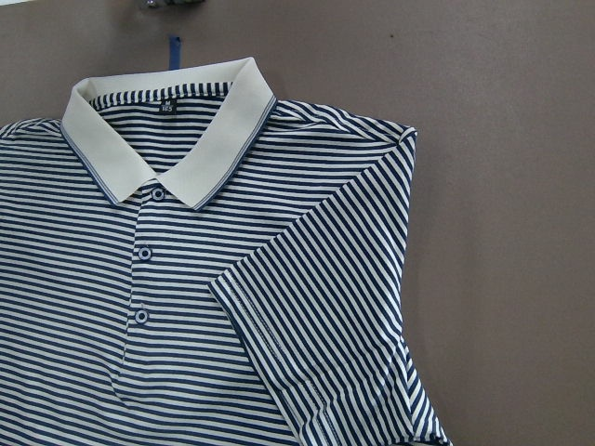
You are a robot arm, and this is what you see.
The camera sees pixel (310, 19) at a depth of 35.7 centimeters.
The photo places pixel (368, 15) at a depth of 34.8 centimeters.
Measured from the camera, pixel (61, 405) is 33.9 centimeters away.
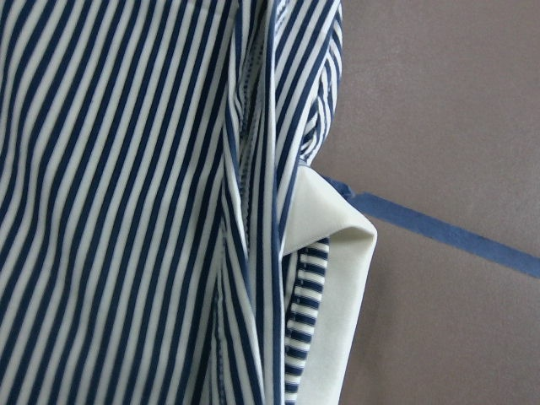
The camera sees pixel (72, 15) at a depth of 15.9 centimeters.
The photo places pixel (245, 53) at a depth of 16.9 centimeters.
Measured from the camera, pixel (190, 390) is 15.3 centimeters away.
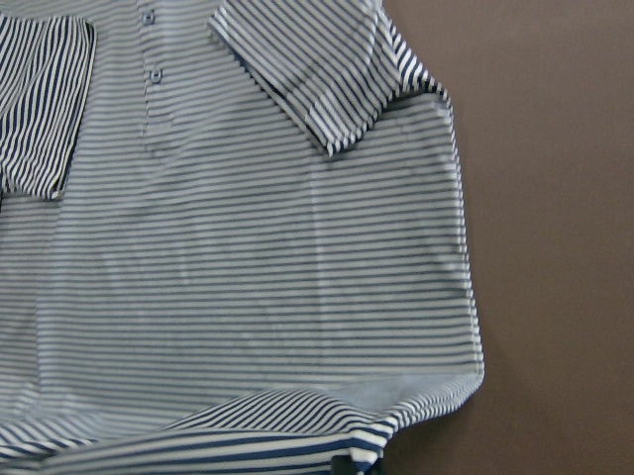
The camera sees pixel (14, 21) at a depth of 43.8 centimeters.
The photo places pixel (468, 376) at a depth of 31.3 centimeters.
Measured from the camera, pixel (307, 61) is 35.6 centimeters away.
